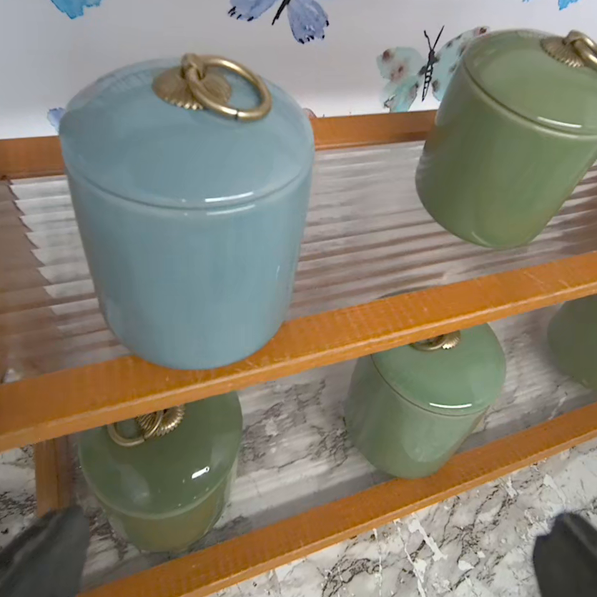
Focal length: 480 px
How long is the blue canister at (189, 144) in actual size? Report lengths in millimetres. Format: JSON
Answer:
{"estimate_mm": 95}
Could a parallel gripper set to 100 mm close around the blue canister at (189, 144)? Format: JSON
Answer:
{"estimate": true}
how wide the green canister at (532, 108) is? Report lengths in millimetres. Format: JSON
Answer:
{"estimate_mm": 70}
